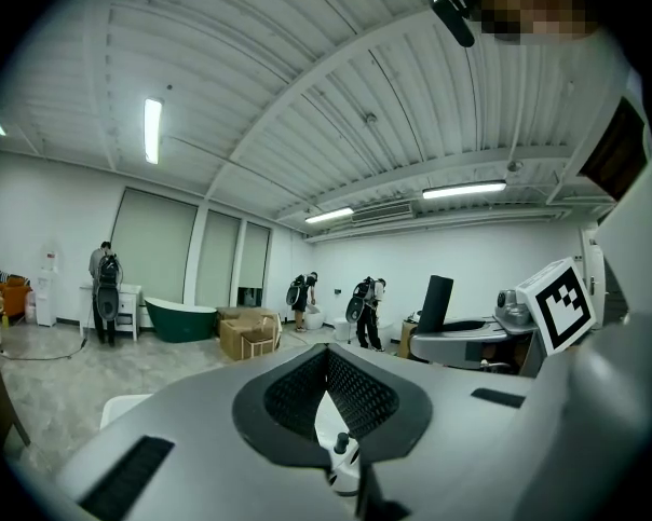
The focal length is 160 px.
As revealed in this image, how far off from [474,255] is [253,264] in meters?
4.979

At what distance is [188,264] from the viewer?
266.1 centimetres

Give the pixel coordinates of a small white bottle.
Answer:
[343, 462]

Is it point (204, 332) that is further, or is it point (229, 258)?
point (229, 258)

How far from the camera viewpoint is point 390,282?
3615 millimetres

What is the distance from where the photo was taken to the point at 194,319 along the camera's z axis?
2224mm

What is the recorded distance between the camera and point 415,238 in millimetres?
3426

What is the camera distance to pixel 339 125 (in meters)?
1.533

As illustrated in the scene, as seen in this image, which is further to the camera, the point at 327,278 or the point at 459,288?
the point at 327,278

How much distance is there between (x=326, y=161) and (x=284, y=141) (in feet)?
2.128

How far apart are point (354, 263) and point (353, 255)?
9.33 inches

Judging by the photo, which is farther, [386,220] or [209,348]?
[386,220]

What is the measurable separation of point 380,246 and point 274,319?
2920mm

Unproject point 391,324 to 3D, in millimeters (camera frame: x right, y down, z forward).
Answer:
(1377, 1342, 3183)

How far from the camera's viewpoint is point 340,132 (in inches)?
63.77

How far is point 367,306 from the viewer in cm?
283.6

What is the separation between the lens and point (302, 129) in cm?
161.1

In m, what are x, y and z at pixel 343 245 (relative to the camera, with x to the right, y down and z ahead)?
(0.495, -0.422, 4.517)
